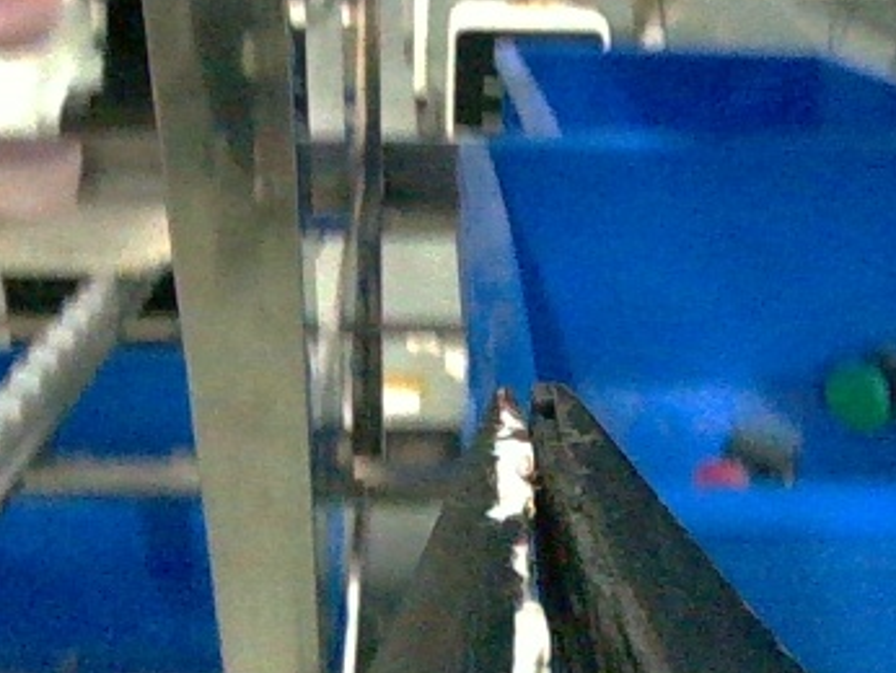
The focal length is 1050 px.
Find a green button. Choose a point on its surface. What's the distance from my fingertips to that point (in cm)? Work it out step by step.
Where the fingertips would meet: pixel (523, 426), depth ≈ 10.0 cm
Green button: pixel (855, 392), depth ≈ 60.9 cm
Ahead = object depth - fingertip depth = 60.9 - 10.0 = 50.9 cm
Right of the fingertips ≈ 23.8 cm
Down from the fingertips ≈ 9.5 cm
Total distance = √(ahead² + right² + down²) = √(50.9² + 23.8² + 9.5²) = 57.0 cm
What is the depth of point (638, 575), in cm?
7.3
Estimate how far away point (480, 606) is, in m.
0.071
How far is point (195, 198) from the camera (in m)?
0.292
